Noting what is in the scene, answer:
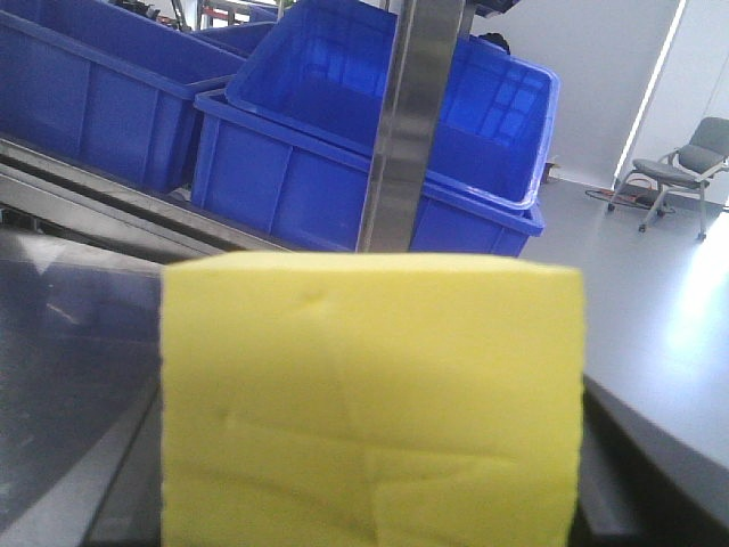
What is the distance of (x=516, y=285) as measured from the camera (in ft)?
0.24

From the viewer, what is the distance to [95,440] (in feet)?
1.44

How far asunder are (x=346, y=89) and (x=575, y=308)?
0.98 meters

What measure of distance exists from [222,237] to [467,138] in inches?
18.86

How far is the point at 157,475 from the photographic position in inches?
3.20

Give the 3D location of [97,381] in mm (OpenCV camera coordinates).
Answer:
(-236, 111, 500)

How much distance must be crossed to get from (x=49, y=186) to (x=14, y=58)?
0.602 ft

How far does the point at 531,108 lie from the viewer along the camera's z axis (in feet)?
3.04

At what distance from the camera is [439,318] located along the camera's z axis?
74 mm

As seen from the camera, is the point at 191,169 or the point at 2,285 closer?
the point at 2,285

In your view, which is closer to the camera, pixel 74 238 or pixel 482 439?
pixel 482 439

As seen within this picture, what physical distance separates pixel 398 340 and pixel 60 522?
0.156 feet

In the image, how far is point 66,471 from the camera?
1.333 ft

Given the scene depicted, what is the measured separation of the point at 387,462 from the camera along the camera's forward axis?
78 mm

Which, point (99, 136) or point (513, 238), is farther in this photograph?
point (99, 136)

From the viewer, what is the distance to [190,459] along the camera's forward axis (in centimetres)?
7.9

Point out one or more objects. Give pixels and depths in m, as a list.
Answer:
- bright yellow foam cube (370, 399): 0.076 m

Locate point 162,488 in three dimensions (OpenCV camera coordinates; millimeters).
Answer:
(-29, 33, 80)
